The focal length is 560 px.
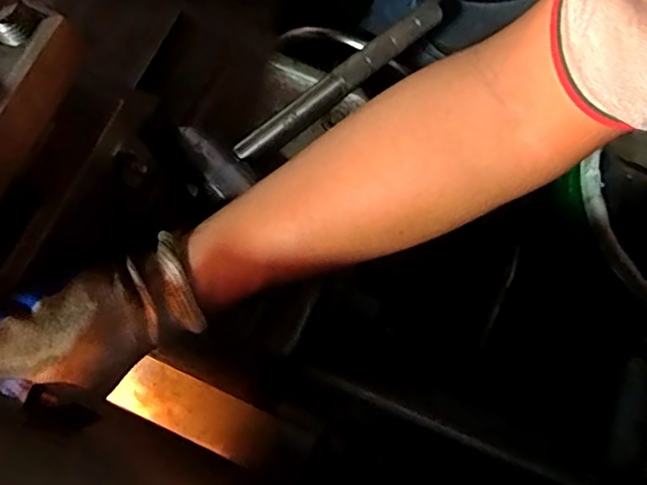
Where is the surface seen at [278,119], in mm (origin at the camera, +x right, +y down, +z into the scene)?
(-31, -86, 390)

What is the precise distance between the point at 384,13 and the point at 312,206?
326 mm

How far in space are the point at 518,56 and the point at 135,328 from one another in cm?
22.7

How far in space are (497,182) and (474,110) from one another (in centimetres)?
3.9

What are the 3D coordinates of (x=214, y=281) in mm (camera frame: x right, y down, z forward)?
(-54, 19, 279)

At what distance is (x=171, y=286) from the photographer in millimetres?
268

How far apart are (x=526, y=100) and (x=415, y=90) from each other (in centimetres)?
5.7

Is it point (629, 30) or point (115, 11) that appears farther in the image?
point (115, 11)

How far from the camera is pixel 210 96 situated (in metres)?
0.415

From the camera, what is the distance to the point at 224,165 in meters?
0.366

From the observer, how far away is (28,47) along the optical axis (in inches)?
8.13

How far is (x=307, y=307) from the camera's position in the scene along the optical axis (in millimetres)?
379

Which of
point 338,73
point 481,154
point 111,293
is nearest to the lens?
point 111,293

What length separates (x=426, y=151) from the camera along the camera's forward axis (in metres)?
0.284

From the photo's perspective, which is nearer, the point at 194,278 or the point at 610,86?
the point at 610,86

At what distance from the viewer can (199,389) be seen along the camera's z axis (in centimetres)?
41.0

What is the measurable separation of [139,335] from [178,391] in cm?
16.1

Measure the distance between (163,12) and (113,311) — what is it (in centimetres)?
25.1

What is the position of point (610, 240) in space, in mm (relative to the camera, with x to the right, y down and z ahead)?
(340, -3, 656)

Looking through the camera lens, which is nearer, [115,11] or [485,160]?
[485,160]

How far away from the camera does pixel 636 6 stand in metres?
0.206

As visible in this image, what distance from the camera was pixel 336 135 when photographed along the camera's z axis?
12.03 inches

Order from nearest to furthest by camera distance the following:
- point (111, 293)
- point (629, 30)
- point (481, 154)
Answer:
point (629, 30) → point (111, 293) → point (481, 154)
